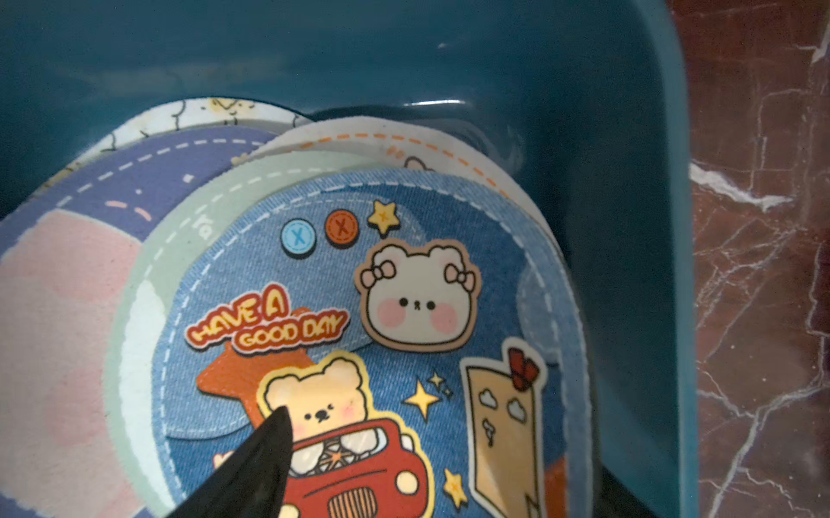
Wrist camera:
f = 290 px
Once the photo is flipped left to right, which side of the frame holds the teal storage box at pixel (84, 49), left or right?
Right
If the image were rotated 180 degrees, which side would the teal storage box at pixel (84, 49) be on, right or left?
Right
